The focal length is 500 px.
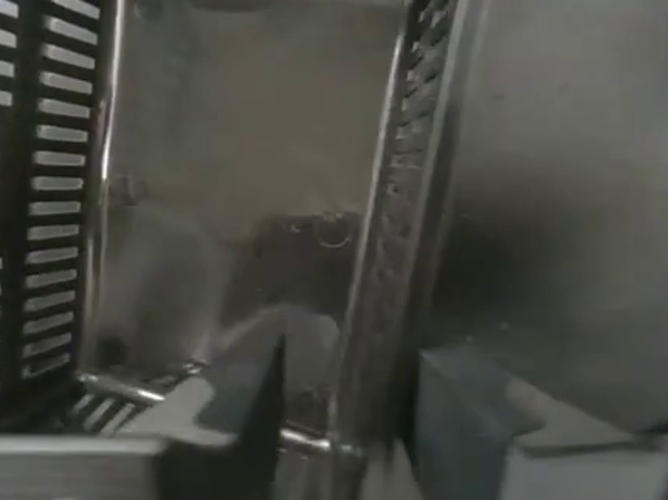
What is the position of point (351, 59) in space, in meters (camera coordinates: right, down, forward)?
(0.004, -0.049, 0.130)

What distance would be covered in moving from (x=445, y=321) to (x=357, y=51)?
0.076 m

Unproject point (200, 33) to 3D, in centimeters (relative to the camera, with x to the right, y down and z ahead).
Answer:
(-3.7, -5.9, 13.4)

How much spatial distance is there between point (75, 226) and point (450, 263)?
107 mm

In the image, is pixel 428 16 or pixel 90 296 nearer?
pixel 428 16

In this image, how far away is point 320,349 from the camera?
0.467 ft

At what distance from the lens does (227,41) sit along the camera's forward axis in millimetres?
133

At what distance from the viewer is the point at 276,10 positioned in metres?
0.130

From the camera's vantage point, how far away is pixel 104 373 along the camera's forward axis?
151mm

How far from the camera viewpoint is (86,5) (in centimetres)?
13.1

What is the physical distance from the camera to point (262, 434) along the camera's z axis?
0.072 meters

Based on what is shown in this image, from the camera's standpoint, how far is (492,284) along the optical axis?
0.452 feet

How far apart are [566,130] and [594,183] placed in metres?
0.015

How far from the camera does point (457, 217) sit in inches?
5.39

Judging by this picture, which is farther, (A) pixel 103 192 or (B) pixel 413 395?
(A) pixel 103 192

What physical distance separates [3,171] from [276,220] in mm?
69

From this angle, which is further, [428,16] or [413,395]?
[428,16]

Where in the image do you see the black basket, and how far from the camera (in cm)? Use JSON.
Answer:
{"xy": [242, 194], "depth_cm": 13.9}
